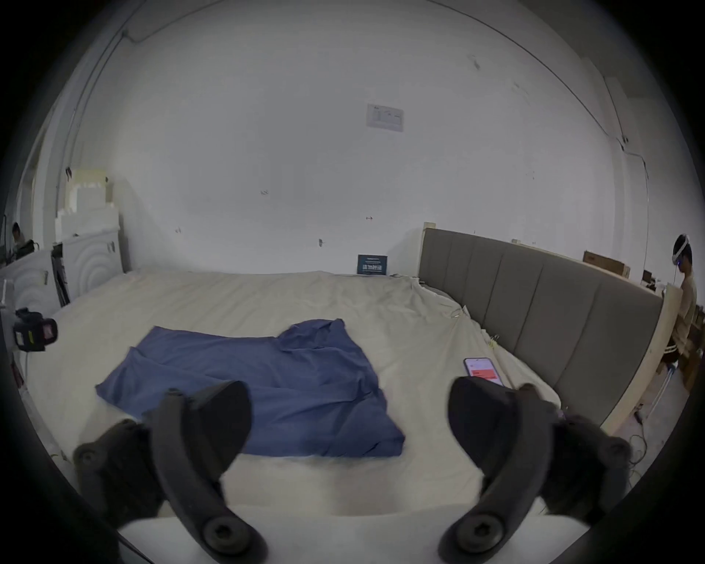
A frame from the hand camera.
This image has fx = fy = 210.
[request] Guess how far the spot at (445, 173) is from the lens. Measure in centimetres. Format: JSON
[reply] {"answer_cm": 110.5}
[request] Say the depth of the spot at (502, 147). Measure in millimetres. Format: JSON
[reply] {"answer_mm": 1056}
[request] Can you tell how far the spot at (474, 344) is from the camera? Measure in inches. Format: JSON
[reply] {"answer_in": 20.2}
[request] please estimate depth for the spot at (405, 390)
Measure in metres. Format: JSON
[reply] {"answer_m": 0.384}
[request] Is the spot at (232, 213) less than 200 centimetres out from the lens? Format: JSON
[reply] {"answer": true}
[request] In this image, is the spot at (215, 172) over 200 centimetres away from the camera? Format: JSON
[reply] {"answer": false}
